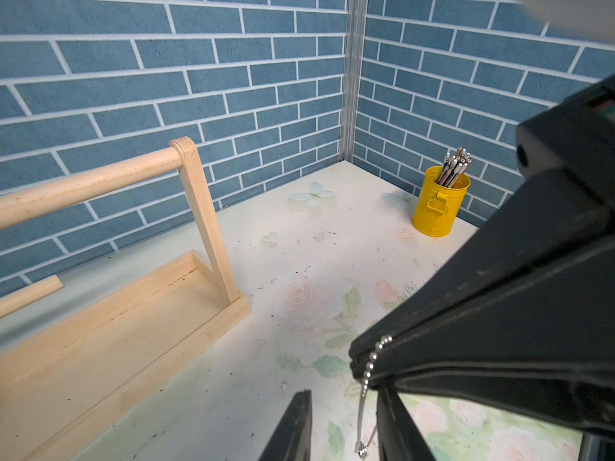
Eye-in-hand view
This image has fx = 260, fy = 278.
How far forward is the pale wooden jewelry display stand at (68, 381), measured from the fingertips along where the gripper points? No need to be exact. 15 cm
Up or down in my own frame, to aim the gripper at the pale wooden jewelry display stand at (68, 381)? down
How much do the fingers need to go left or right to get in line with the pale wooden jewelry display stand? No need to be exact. 34 cm left
